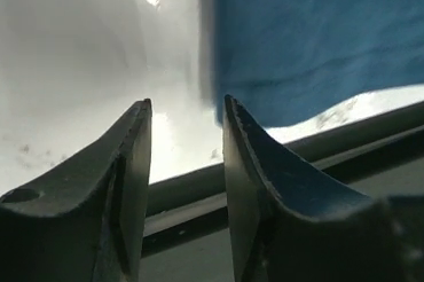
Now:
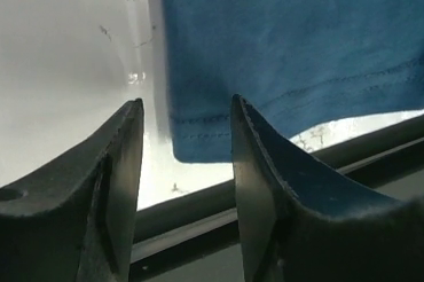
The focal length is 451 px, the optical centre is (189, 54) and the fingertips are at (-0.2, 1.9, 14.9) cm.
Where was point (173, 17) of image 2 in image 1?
out of view
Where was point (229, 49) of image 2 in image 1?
[275, 16]
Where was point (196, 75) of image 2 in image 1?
[242, 40]
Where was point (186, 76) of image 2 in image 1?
[232, 41]
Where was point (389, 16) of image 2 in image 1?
out of view
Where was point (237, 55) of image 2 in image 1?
[282, 22]
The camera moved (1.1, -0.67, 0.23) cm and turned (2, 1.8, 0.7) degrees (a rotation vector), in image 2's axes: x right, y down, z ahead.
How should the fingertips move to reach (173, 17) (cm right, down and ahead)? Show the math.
In image 1: out of view, so can't triangulate
Depth ≈ 14.5 cm
Right of the camera = (x - centre x) * depth / focal length = (173 - 189) * 14.5 / 451 = -0.5 cm
Down from the camera = (y - centre y) * depth / focal length = (17 - 54) * 14.5 / 451 = -1.2 cm
From the fingertips = (right, down, depth) - fingertips = (-0.5, -1.2, 14.5) - (-0.2, 1.9, 14.9) = (-0.3, -3.1, -0.4) cm
Is that point where the fingertips would close? no
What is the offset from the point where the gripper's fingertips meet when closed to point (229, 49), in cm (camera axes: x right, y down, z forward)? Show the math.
In image 1: (275, 16)
Lens distortion: small
Without the rotation = (275, 16) rotated by (-2, -1.8, -0.7) degrees = (260, 31)
Shift in x = 260 - 229 = 31 px
Pixels from centre = 260 - 189 = 71 px
Depth = (focal length * move right - pixels from centre * move ahead) / shift = (451 * 1.1 - 71 * 0.23) / 31 = (496.1 - 16.33) / 31 = 479.77 / 31 = 15.5 cm
Right of the camera = (x - centre x) * depth / focal length = (229 - 189) * 15.5 / 451 = 1.4 cm
Down from the camera = (y - centre y) * depth / focal length = (49 - 54) * 15.5 / 451 = -0.2 cm
From the fingertips = (right, down, depth) - fingertips = (1.4, -0.2, 15.5) - (-0.2, 1.9, 14.9) = (1.6, -2.1, 0.6) cm
Is that point where the fingertips would close? no
